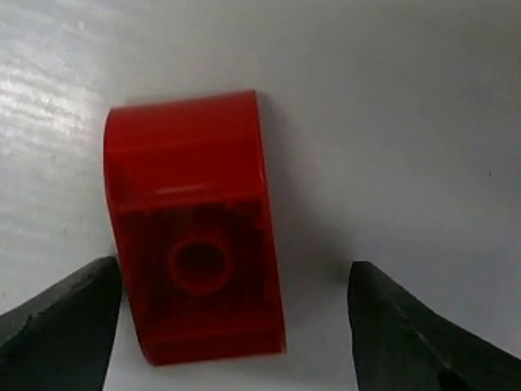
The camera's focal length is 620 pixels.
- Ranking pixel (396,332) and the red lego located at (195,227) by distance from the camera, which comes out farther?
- the red lego located at (195,227)
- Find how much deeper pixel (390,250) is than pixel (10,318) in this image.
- approx. 0.046 m
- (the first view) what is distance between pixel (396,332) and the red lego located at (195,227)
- approx. 0.046 m
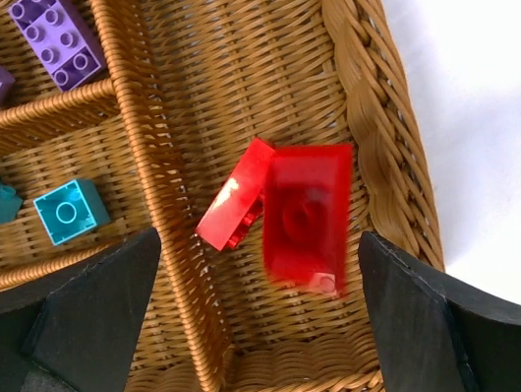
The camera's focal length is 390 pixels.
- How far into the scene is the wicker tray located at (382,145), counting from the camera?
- approx. 0.182 m
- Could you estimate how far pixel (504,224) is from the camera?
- approx. 0.222 m
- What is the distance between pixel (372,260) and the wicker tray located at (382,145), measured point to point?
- approx. 0.073 m
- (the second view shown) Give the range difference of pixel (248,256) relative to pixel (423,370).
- approx. 0.159 m
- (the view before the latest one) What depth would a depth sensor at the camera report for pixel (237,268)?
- approx. 0.129 m
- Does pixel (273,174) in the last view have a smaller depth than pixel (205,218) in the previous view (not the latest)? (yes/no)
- no
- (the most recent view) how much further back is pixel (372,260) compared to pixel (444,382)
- approx. 0.052 m
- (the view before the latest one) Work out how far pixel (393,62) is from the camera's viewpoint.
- approx. 0.132 m
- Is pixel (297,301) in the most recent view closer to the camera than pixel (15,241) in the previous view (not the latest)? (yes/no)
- no
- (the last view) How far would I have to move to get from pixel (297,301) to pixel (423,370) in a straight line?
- approx. 0.158 m
